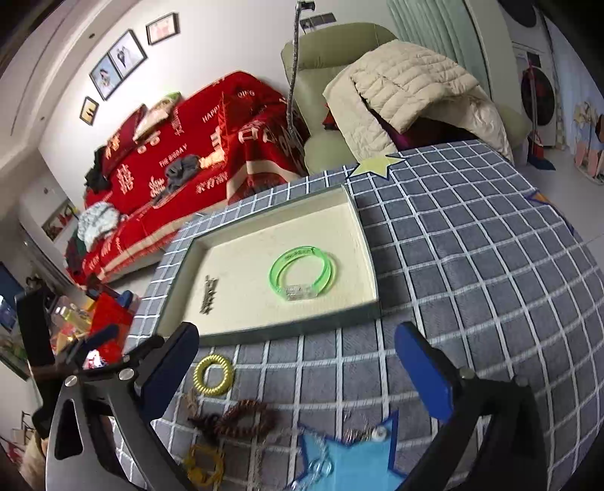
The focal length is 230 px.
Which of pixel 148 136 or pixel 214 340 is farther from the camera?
pixel 148 136

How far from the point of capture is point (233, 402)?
201mm

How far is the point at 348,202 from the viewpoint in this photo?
34.8 cm

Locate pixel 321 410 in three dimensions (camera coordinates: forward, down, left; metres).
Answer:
(0.169, 0.132, -0.022)

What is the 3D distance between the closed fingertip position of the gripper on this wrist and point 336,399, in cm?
10.1

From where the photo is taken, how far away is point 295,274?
11.36 inches

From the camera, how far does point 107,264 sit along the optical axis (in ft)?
4.86

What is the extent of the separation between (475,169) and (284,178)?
2.491 ft

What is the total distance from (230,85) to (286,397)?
1682 millimetres

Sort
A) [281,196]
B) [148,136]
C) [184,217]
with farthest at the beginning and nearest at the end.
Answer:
[148,136] → [184,217] → [281,196]

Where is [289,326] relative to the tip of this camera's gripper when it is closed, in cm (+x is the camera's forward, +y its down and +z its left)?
(8.3, 2.8, 0.7)

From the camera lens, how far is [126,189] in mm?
1661

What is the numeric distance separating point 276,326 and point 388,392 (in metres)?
0.12

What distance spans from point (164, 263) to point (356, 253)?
16.08 inches

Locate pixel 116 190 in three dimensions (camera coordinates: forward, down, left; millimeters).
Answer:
(1687, -649, 1729)

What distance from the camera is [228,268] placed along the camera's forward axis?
35.4 centimetres

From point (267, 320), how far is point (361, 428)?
156 millimetres

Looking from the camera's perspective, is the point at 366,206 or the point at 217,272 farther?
the point at 217,272

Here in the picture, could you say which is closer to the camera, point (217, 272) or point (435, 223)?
point (435, 223)

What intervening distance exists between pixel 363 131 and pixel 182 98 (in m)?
1.68

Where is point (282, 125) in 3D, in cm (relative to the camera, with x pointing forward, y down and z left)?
(106.1, -68.6, 6.5)

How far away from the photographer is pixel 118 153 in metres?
1.42

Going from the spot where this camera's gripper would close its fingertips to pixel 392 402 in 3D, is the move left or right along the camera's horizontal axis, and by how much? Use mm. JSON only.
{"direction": "right", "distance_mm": 77}

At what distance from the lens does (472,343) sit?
0.15m

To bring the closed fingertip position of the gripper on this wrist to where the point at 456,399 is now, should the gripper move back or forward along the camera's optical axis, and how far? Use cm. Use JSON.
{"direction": "back", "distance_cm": 7.9}

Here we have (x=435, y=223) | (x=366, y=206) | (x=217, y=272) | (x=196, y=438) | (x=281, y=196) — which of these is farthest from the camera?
(x=281, y=196)

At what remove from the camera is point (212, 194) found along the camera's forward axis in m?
1.06
